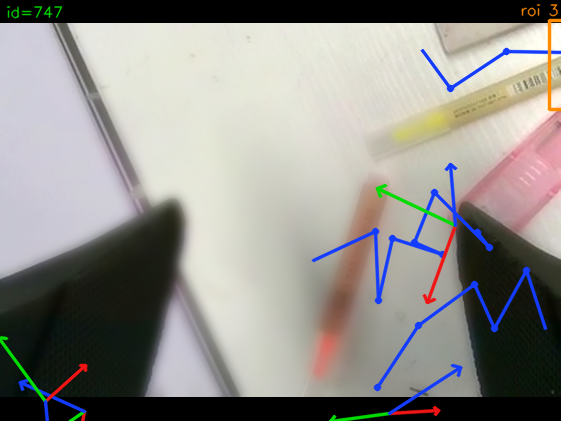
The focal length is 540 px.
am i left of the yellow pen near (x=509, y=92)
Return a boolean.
True
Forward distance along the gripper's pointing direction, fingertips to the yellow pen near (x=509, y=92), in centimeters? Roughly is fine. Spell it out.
Eight centimetres
